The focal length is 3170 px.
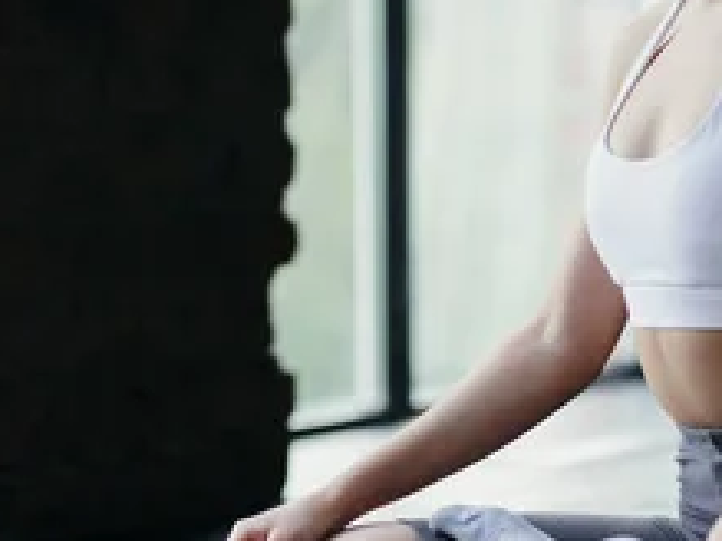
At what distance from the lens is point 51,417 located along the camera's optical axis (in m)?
3.86

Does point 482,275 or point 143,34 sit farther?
point 482,275

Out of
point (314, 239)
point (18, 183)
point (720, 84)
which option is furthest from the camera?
point (314, 239)

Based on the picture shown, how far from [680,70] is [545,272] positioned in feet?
11.4

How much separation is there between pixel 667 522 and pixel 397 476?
231mm

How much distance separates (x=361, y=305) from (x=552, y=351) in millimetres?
2703

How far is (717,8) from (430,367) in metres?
3.02

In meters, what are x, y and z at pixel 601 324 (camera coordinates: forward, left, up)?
(2.76, -0.21, -0.05)

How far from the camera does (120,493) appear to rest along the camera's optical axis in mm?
3952

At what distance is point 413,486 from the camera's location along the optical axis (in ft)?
8.94

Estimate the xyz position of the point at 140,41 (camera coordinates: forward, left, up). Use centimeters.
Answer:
(398, 28, 29)

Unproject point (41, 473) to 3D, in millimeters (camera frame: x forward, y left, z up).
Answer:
(3845, 388, -246)

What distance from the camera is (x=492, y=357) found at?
2.78 m

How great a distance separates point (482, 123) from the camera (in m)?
5.82

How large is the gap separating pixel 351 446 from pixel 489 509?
7.78 feet

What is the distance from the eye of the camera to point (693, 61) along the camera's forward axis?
8.64ft

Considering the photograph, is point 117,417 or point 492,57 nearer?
point 117,417

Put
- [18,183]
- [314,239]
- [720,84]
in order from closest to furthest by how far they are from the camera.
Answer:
[720,84]
[18,183]
[314,239]

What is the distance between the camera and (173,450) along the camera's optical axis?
159 inches

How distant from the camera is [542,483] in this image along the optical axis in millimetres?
4540

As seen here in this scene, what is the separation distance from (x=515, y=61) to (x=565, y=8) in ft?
0.75

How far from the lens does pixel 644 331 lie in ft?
8.63

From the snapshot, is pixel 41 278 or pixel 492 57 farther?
pixel 492 57
